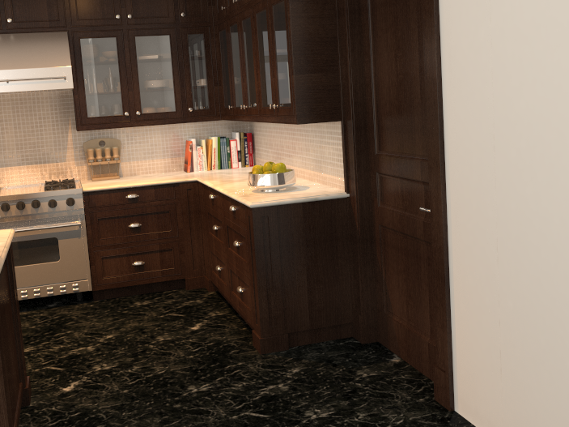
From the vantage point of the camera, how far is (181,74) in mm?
5890

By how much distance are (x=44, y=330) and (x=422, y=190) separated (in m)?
2.90

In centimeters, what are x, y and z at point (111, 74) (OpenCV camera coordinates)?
(-140, -112, 573)

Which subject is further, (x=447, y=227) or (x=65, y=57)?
(x=65, y=57)

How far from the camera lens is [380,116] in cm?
401

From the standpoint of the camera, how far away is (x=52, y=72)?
17.4 feet

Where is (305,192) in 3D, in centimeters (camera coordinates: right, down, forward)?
(13, -13, 443)

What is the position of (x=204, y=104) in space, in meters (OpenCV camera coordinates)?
(-0.68, -0.92, 5.99)

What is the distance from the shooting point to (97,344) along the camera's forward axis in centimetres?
464

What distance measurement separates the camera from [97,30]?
565 centimetres

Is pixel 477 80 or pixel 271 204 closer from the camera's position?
pixel 477 80

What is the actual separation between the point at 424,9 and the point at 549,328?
149 cm

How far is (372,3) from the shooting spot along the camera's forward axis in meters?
3.93

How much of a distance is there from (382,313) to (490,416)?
1222 mm

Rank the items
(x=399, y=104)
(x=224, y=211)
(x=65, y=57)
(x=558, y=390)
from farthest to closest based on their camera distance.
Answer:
(x=65, y=57), (x=224, y=211), (x=399, y=104), (x=558, y=390)

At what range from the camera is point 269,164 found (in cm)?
457

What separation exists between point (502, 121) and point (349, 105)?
1499 millimetres

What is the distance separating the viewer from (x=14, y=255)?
5404mm

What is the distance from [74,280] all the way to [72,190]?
2.39 feet

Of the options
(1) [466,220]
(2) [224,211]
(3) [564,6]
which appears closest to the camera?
(3) [564,6]

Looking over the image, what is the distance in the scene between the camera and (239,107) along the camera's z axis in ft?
17.9

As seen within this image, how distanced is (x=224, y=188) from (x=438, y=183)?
78.3 inches
